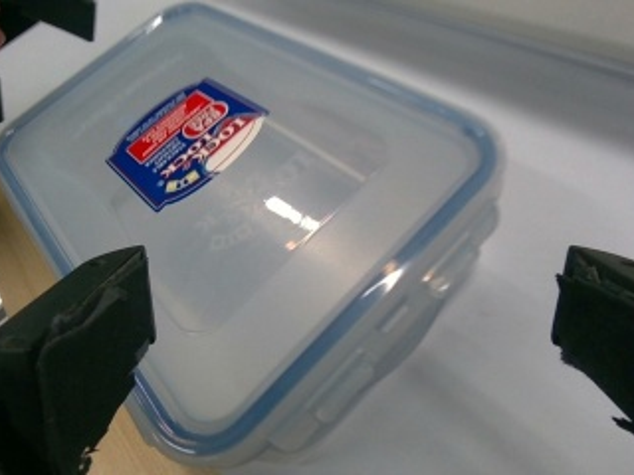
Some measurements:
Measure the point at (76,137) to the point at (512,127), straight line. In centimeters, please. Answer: 19.6 cm
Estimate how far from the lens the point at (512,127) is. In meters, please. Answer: 0.206 m
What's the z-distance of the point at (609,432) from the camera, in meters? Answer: 0.135 m
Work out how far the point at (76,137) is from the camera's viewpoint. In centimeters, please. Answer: 17.7 cm
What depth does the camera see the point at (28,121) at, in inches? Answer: 7.6 in
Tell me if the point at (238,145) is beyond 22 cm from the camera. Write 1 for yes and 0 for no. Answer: 0
